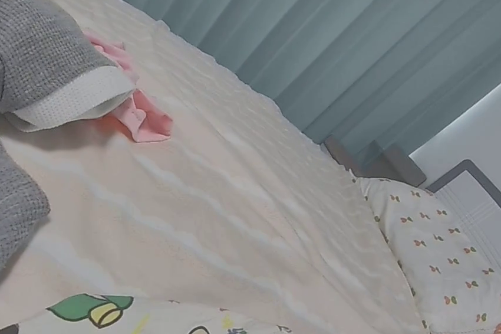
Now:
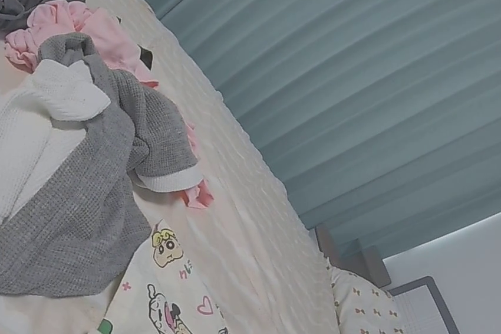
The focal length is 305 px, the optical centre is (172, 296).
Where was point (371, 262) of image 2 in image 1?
[397, 163]
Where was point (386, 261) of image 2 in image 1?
[414, 156]
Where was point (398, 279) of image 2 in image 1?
[433, 172]
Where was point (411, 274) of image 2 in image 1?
[445, 163]
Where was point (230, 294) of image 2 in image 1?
[238, 249]
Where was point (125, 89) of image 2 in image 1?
out of view
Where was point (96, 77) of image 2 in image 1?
out of view
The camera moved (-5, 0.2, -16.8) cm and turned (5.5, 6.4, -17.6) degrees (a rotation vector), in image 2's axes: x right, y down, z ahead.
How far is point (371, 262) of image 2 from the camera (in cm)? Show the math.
Match in image 1: (397, 163)
Lens distortion: too large to triangulate
Depth ~ 141.9 cm
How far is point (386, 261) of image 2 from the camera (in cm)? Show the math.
Match in image 1: (414, 156)
Lens distortion: too large to triangulate
Depth ~ 149.2 cm
